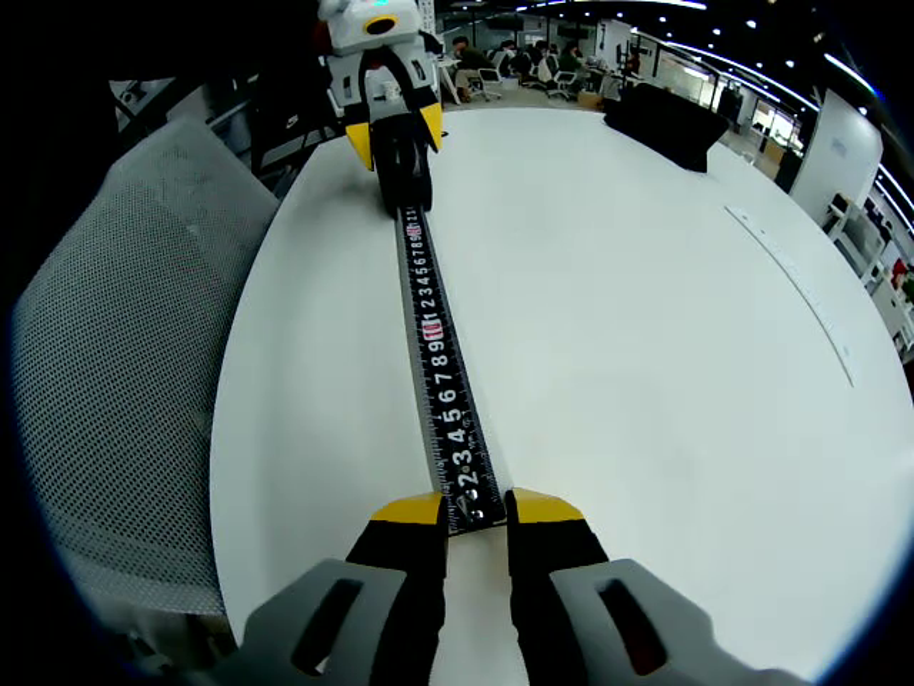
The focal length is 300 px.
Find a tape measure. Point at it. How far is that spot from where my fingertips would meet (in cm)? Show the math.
Where the fingertips would meet: at (478, 489), depth ≈ 12.5 cm
Tape measure: at (452, 432), depth ≈ 13.1 cm
Ahead = object depth - fingertip depth = 13.1 - 12.5 = 0.6 cm
Right of the fingertips ≈ -1.2 cm
Down from the fingertips ≈ -2.6 cm
Straight-line distance = √(ahead² + right² + down²) = √(0.6² + (-1.2)² + (-2.6)²) = 2.9 cm
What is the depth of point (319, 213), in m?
0.271
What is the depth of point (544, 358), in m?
0.164
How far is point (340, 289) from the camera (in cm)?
20.2
